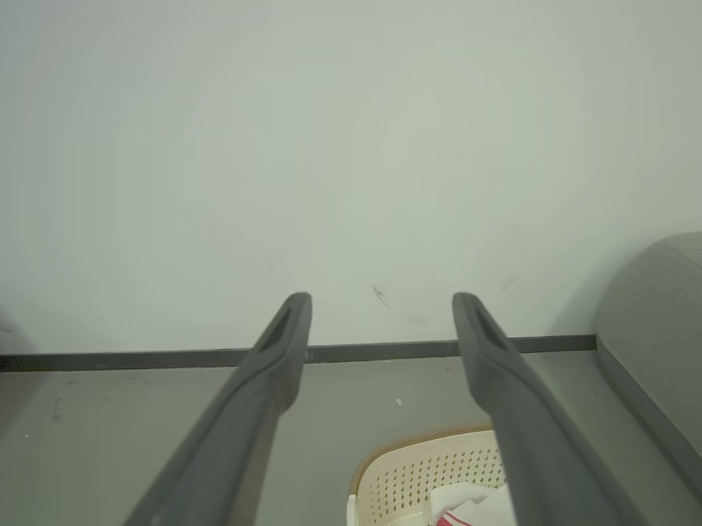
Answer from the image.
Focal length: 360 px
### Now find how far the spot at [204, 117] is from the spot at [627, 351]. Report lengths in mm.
798

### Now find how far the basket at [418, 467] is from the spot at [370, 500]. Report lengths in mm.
74

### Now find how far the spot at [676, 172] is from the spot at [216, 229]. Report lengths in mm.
806

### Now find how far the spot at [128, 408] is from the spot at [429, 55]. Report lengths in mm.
764

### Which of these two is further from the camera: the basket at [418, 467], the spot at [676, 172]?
spot at [676, 172]

